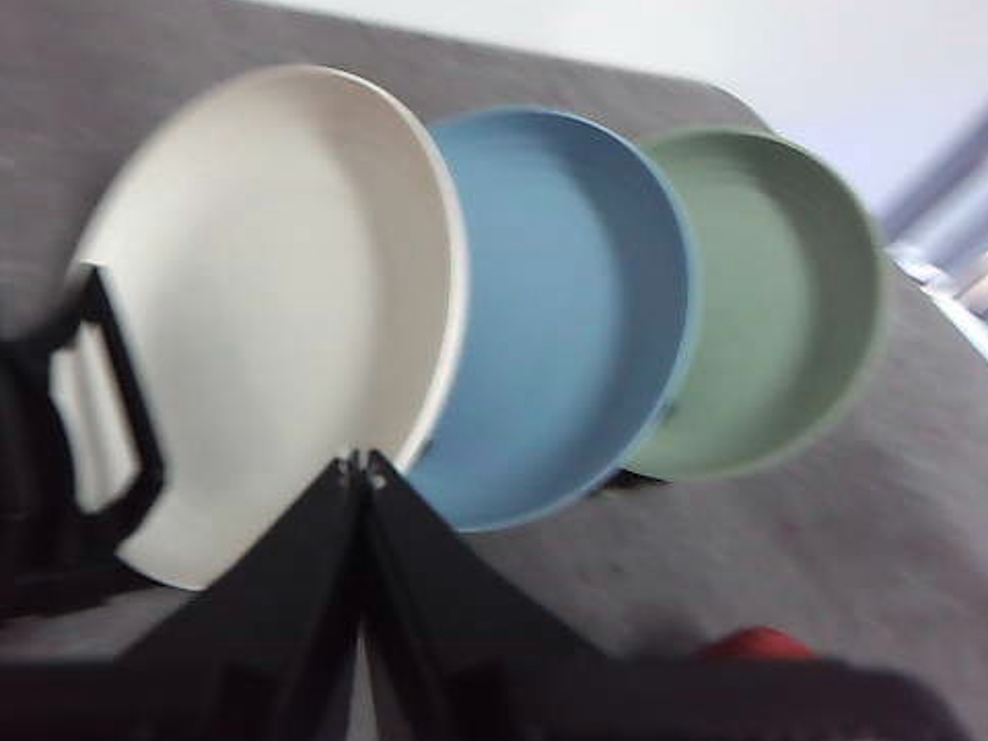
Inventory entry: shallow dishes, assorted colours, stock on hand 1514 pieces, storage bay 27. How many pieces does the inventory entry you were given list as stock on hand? The entry lists 1514 pieces in stock.
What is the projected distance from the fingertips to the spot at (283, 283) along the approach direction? Looks like 0.247m.
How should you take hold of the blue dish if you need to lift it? Grip it gently by its raised rim and avoid knocking the dishes beside it.
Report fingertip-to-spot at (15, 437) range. 0.224m, roughly.
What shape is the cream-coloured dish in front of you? It is round and shallow, with a raised rim.
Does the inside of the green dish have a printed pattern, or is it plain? Plain, solid green
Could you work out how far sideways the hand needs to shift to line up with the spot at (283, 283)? Probably 0.031m to the left.
